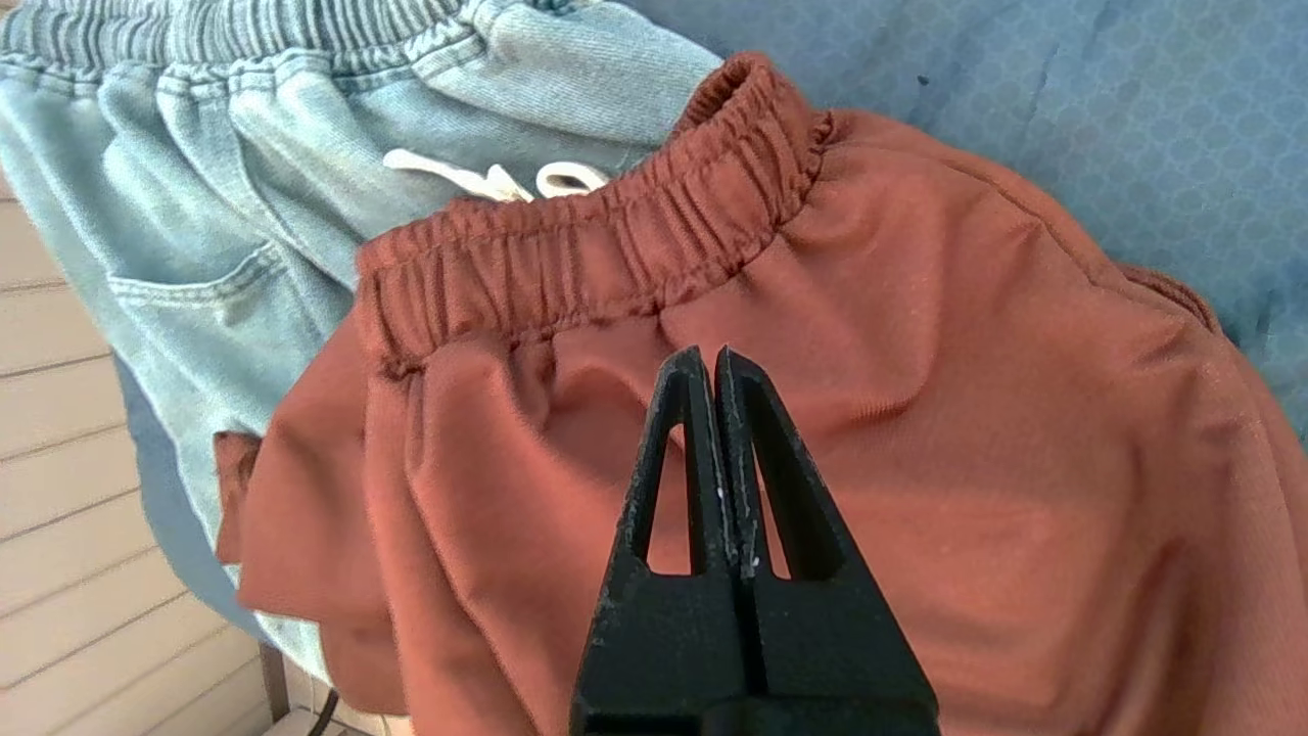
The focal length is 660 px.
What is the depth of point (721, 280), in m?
0.18
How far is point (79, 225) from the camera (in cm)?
30.3
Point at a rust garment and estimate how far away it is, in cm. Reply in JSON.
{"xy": [1042, 422], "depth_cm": 18.4}
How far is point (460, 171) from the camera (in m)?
0.23
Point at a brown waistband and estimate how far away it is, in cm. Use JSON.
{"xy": [515, 269], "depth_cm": 17.1}
